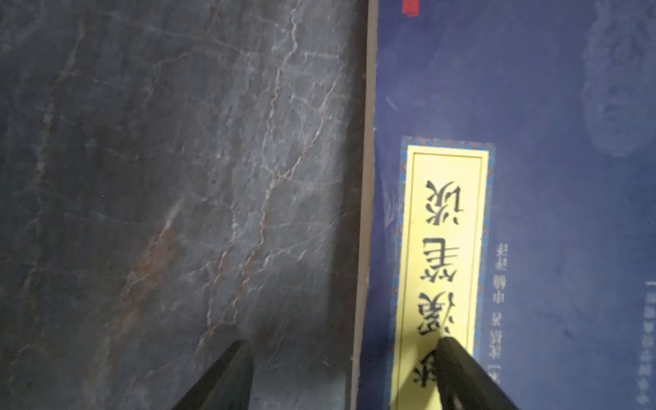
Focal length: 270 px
- I want to know how far the spot at pixel [63, 143] is from the camera. Report lengths in centimetres. Round it.
- In this image, the depth of the spot at pixel [63, 143] is roughly 10 centimetres.
- The spot at pixel [468, 17] is how far from the camera (centimetres)? Round it.
- Relative to the camera, the spot at pixel [468, 17] sits at a depth of 9 centimetres.
- how far apart the spot at pixel [353, 138] and the spot at pixel [367, 81]
Report lengths in centimetres. Round it.
- The direct distance between the spot at pixel [353, 138] and the spot at pixel [367, 81] works out to 2 centimetres.
- Where along the depth axis is the spot at pixel [524, 115], counting from the camera (centimetres)? Round it.
- Looking through the camera, the spot at pixel [524, 115] is about 9 centimetres away.
- Is the spot at pixel [180, 33] nearer than 5.2 centimetres to the camera or not?
- no
